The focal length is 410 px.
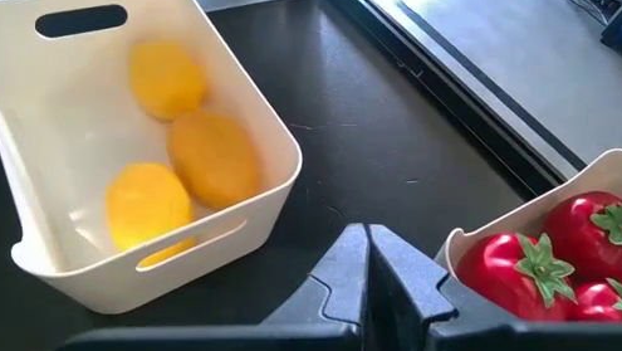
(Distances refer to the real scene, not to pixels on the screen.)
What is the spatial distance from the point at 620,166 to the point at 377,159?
17.5cm

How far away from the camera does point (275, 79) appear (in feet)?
1.243

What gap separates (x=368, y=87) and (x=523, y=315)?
0.811ft

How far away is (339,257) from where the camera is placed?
83 mm

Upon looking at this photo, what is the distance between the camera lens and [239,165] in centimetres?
26.1

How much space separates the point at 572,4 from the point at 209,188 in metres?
3.033

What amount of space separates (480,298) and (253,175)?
20.9 centimetres

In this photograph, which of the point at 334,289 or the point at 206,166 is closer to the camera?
the point at 334,289

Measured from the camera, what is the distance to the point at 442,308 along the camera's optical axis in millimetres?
62

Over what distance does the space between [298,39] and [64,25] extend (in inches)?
8.30

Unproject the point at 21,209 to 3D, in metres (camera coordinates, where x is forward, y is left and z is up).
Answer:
(0.210, 0.144, -0.017)

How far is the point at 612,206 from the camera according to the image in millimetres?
270

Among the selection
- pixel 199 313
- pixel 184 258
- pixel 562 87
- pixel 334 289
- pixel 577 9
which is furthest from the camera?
pixel 577 9

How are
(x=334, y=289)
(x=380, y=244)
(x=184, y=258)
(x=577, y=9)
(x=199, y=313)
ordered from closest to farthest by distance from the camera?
(x=334, y=289) < (x=380, y=244) < (x=184, y=258) < (x=199, y=313) < (x=577, y=9)

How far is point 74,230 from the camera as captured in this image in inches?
10.31

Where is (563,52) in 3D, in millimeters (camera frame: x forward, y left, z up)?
(2143, -1375, 671)

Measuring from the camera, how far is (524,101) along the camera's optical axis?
72.27 inches

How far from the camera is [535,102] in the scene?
1844 millimetres

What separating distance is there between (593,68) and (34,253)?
259.2cm

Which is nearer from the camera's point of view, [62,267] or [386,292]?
[386,292]

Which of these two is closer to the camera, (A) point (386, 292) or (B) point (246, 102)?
(A) point (386, 292)

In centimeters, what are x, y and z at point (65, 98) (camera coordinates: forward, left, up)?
(30.8, 18.0, 5.6)

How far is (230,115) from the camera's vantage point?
11.00 inches
